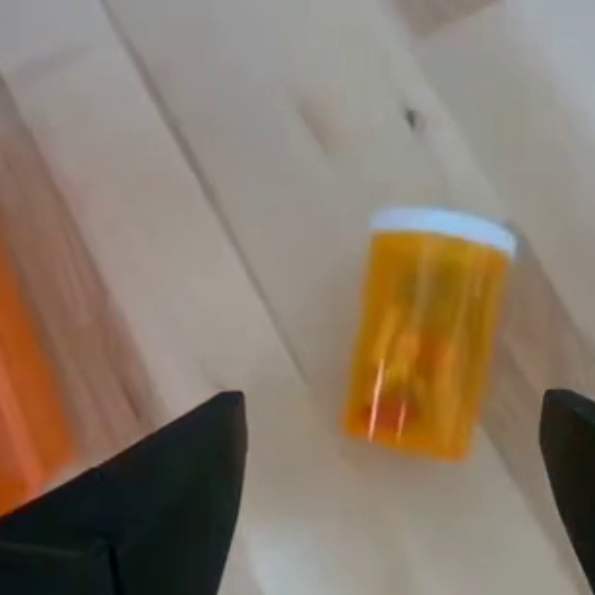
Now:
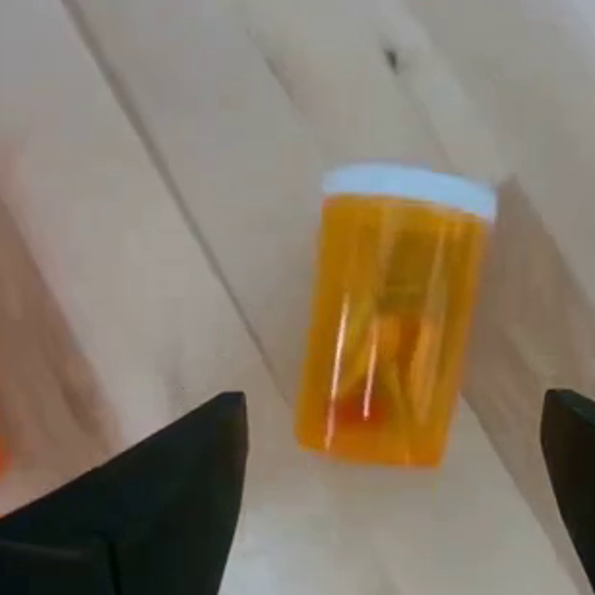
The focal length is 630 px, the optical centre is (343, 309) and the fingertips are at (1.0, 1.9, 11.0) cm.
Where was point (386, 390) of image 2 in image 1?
[416, 391]
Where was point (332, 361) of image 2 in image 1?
[377, 366]
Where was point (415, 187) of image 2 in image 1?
[448, 224]
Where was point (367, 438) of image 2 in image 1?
[403, 431]
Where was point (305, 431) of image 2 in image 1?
[350, 423]
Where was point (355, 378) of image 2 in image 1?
[392, 381]
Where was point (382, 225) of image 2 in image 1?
[420, 256]
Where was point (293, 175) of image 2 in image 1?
[329, 212]
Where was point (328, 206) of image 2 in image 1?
[375, 240]
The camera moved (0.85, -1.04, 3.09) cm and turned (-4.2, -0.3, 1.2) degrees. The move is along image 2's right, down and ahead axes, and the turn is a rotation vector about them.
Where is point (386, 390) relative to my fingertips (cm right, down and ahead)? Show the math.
Same point in image 1: (416, 391)
Lens distortion: small
Without the rotation = (416, 391) rotated by (4.2, 0.3, -1.2) degrees = (420, 343)
Shift in y = 343 - 390 = -47 px
Pixels from centre = 343 - 309 = 34 px
Depth = (focal length · move down - pixels from centre · move ahead) / shift = (630 · (-1.04) - 34 · 3.09) / (-47) = (-655.2 - 105.06) / (-47) = -760.26 / (-47) = 16.2 cm
Right of the camera = (x - centre x) · depth / focal length = (386 - 343) · 16.2 / 630 = 1.1 cm
Down from the camera = (y - centre y) · depth / focal length = (390 - 309) · 16.2 / 630 = 2.1 cm
From the fingertips = (right, down, depth) - fingertips = (1.1, 2.1, 16.2) - (1.0, 1.9, 11.0) = (0.1, 0.2, 5.2) cm
Between the fingers? no
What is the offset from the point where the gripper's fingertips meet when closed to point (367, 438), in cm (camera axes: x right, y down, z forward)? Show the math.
Same point in image 1: (403, 431)
Lens distortion: small
Without the rotation = (403, 431) rotated by (4.2, 0.3, -1.2) degrees = (408, 382)
Shift in y = 382 - 438 = -56 px
Pixels from centre = 382 - 309 = 73 px
Depth = (focal length · move down - pixels from centre · move ahead) / shift = (630 · (-1.04) - 73 · 3.09) / (-56) = (-655.2 - 225.57) / (-56) = -880.77 / (-56) = 15.7 cm
Right of the camera = (x - centre x) · depth / focal length = (367 - 343) · 15.7 / 630 = 0.6 cm
Down from the camera = (y - centre y) · depth / focal length = (438 - 309) · 15.7 / 630 = 3.2 cm
From the fingertips = (right, down, depth) - fingertips = (0.6, 3.2, 15.7) - (1.0, 1.9, 11.0) = (-0.4, 1.3, 4.7) cm
Between the fingers? no
